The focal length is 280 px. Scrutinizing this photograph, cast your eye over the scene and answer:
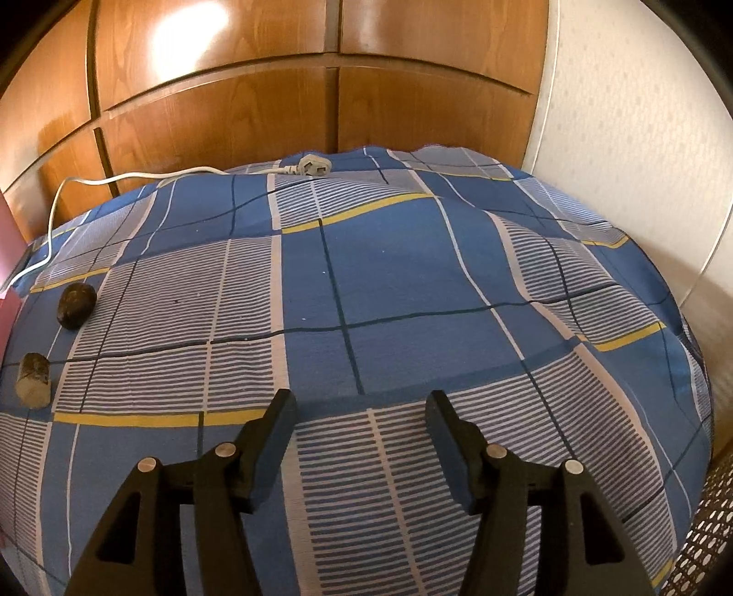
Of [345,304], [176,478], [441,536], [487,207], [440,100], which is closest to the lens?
[176,478]

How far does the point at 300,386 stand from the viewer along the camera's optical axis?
0.13 metres

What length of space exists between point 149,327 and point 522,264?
0.866 feet

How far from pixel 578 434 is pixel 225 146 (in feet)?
1.64

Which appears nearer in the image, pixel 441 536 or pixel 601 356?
pixel 441 536

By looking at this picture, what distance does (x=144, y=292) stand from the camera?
0.551 ft

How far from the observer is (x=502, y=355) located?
0.14 m

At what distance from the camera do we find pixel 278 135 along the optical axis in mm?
340

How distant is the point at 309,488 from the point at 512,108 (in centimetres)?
60.0

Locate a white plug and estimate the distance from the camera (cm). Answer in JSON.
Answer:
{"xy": [313, 167], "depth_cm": 27.5}

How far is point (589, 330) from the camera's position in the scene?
0.16 m

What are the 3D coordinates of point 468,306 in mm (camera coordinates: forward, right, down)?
(168, 68, -9)

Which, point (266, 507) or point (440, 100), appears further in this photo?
point (440, 100)

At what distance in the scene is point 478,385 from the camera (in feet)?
0.43

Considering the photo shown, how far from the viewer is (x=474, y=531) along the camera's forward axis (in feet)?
0.27

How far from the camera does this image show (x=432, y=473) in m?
0.10

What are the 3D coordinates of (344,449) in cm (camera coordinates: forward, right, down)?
(10.7, -0.7, 5.3)

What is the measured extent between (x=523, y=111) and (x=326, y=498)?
620 mm
